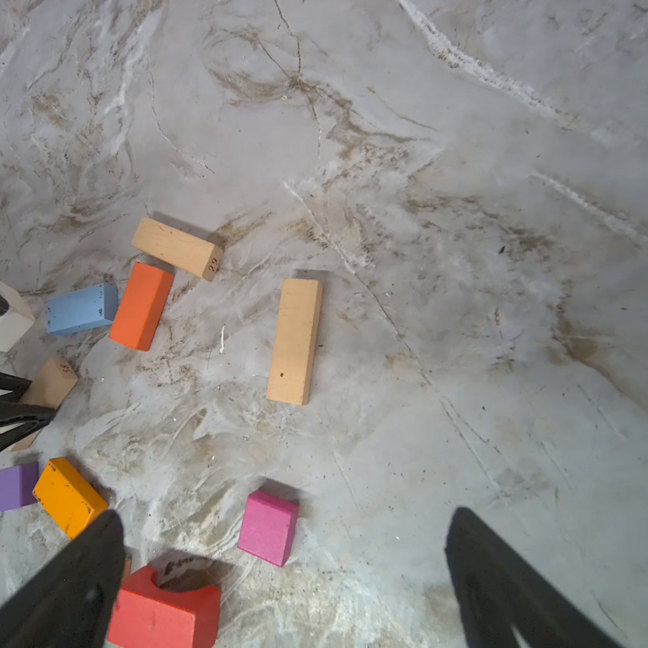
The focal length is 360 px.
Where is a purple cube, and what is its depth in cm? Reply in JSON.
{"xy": [19, 478], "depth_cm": 28.8}
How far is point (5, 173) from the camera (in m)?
0.385
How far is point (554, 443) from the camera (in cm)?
19.1
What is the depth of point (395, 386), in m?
0.221
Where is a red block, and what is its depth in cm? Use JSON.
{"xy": [159, 619], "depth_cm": 21.2}
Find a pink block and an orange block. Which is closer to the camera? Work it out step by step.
Pink block: at (270, 516), depth ~ 21.6 cm
Orange block: at (144, 298), depth ~ 27.8 cm
Compare the depths: 21.6 < 27.8
Closer: pink block
